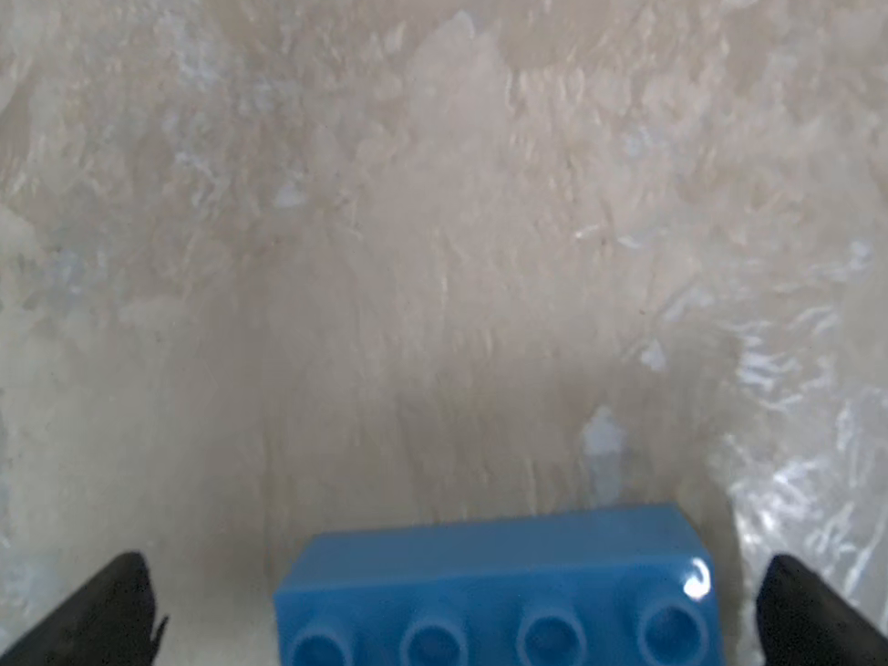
### Where is the blue lego at pixel 500,660 relative to my fingertips, in my own frame? Report lengths in cm.
Head 0.6 centimeters to the right, 0.1 centimeters down and 0.7 centimeters back.

